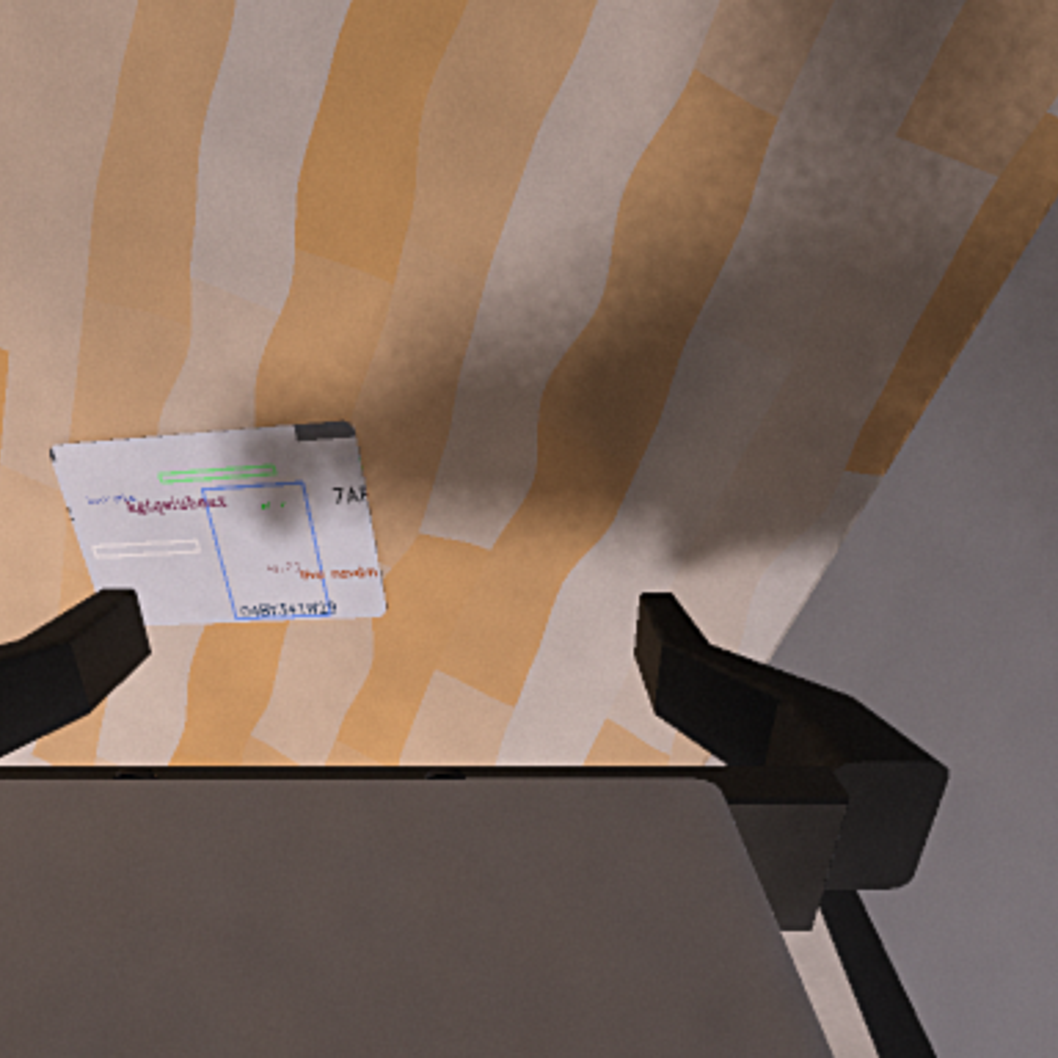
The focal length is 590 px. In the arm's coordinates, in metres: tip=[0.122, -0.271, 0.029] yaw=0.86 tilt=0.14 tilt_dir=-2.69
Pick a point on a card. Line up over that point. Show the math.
Card: pixel (227, 522)
Going straight down, the gripper lands at: (436, 561)
Offset right in the image ≈ -0.058 m
Offset up in the image ≈ 0.009 m
Image right, in the arm's axes = (cos(yaw), sin(yaw)) = (cos(0.86), sin(0.86)) = (0.652, 0.758)
Image up, in the arm's axes = (-sin(yaw), cos(yaw)) = (-0.758, 0.652)
Move = offset right × image right + offset up × image up = -0.058 × (0.652, 0.758) + 0.009 × (-0.758, 0.652) = (-0.045, -0.038) m
Goal = tip + move = (0.122, -0.271) + (-0.045, -0.038) = (0.077, -0.309) m
Length of the move = √((-0.045)² + (-0.038)²) = 0.059 m
Lined up before moving (within 0.02 m)? 0.059 ≥ 0.02, so no
